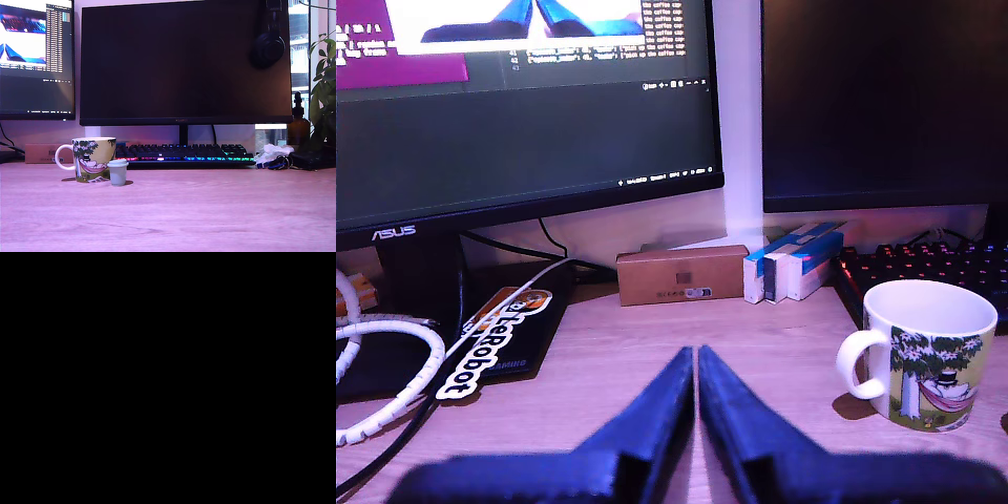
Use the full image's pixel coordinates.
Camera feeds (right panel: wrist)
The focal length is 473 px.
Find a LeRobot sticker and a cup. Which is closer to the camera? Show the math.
LeRobot sticker: at (494, 340), depth ≈ 45.4 cm
Cup: at (924, 356), depth ≈ 29.8 cm
Comparison: 29.8 < 45.4
Closer: cup
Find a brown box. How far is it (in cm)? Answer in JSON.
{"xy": [680, 274], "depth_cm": 53.1}
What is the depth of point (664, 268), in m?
0.529
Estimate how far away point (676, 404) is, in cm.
9.3
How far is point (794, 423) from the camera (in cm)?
34.6
